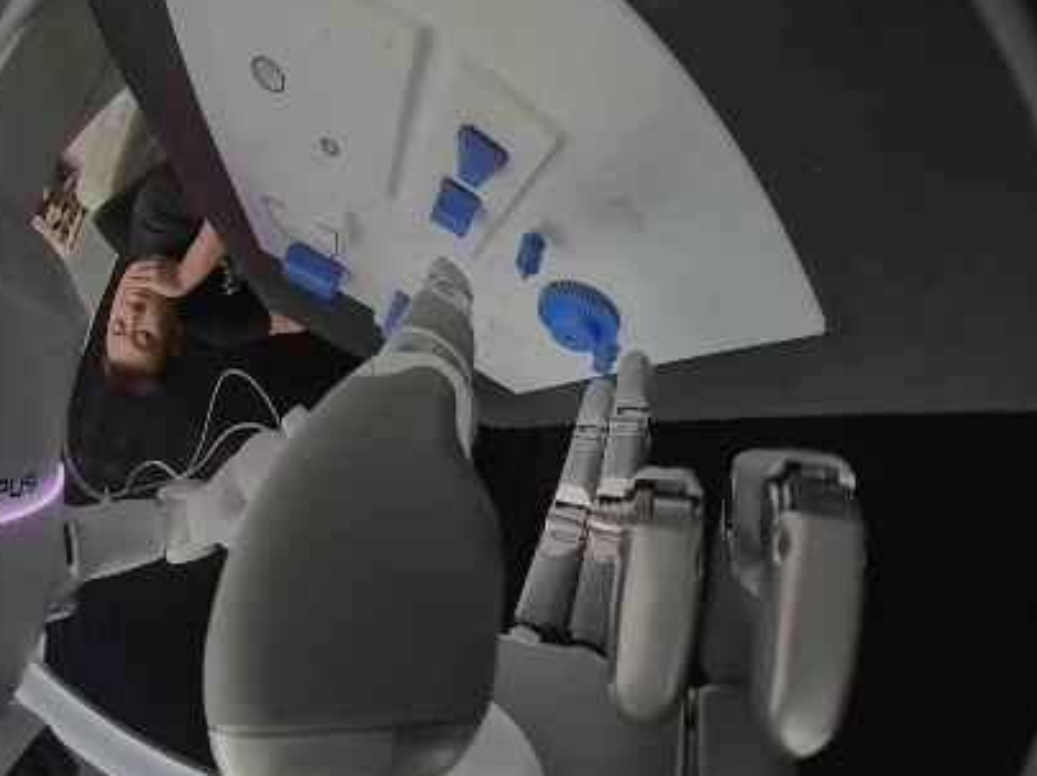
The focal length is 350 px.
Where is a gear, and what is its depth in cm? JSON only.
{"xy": [574, 313], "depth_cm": 22.7}
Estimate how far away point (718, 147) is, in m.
0.11
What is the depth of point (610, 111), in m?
0.11
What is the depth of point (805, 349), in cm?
17.7
